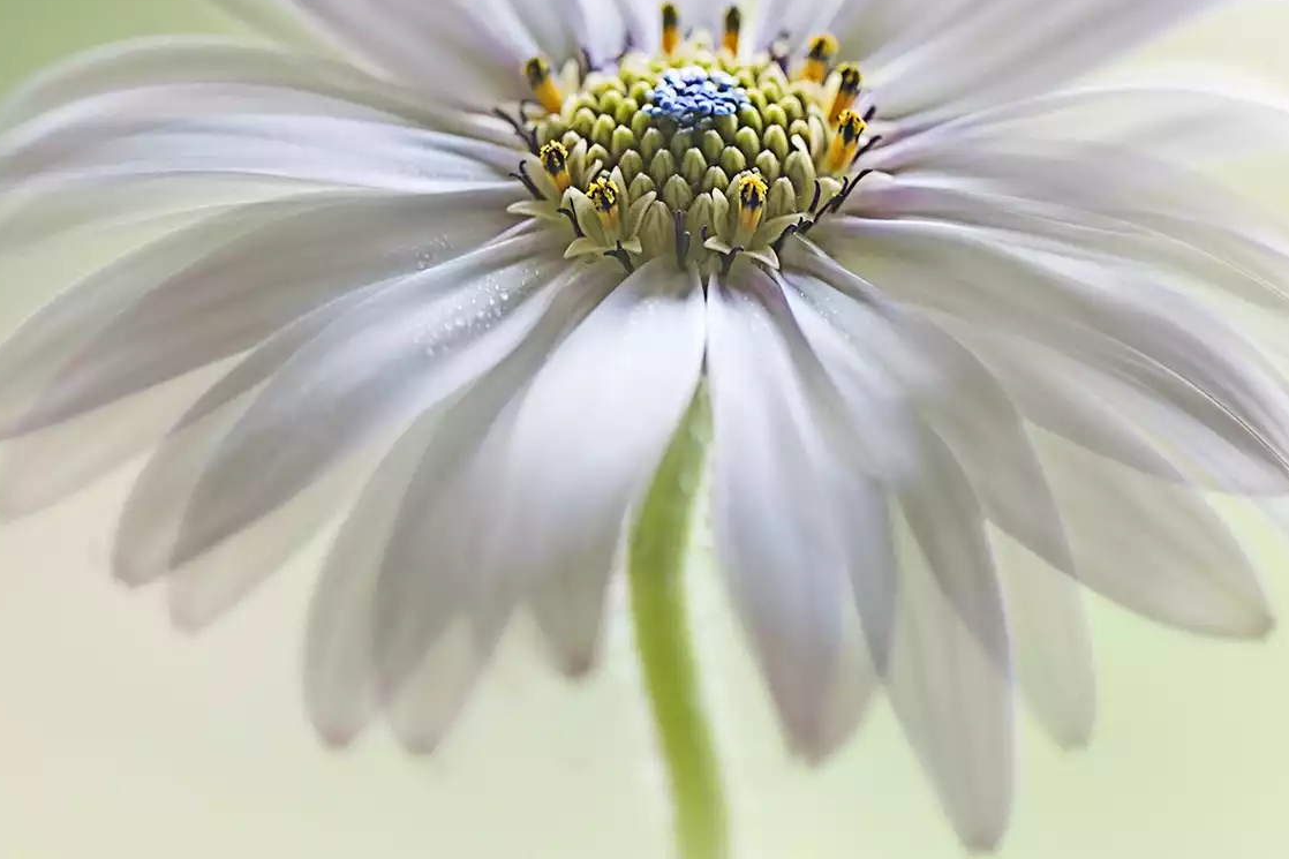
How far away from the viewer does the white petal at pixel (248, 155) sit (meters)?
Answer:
0.096 metres, roughly.
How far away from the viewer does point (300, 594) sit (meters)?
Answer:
0.096 metres, roughly.
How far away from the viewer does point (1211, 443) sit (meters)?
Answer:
0.095 metres, roughly.
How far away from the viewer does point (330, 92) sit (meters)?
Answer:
0.101 metres, roughly.
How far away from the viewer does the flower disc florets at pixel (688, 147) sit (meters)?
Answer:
0.097 metres, roughly.
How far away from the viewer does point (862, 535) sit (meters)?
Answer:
0.090 metres, roughly.
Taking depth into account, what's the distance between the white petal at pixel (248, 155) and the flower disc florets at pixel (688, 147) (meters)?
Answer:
My estimate is 0.017 metres.
